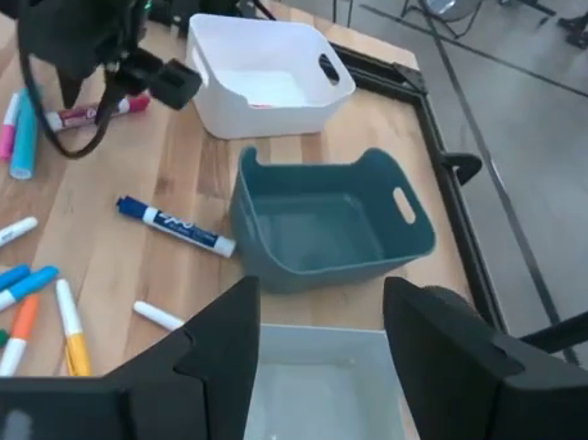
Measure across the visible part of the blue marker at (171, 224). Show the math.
Physical size ≈ 12.0 cm
Opposite edges: (117, 201), (232, 251)
Size in pixels = √((232 - 117)² + (251 - 201)²) = 125 px
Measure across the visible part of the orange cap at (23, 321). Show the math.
Physical size ≈ 3.3 cm
Opposite edges: (19, 337), (31, 295)
Size in pixels = √((31 - 19)² + (337 - 295)²) = 44 px
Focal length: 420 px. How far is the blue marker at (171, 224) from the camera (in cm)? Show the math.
Distance from the camera = focal length · physical size / size in pixels = 420 · 12.0 / 125 = 40.3 cm
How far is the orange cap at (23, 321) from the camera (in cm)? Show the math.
Distance from the camera = focal length · physical size / size in pixels = 420 · 3.3 / 44 = 31.5 cm
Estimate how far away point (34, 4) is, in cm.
29.2
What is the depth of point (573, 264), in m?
2.150
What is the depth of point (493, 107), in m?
2.797
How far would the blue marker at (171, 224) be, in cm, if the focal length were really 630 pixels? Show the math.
Distance from the camera = focal length · physical size / size in pixels = 630 · 12.0 / 125 = 60.5 cm
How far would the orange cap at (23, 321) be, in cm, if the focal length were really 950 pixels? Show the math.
Distance from the camera = focal length · physical size / size in pixels = 950 · 3.3 / 44 = 71.2 cm
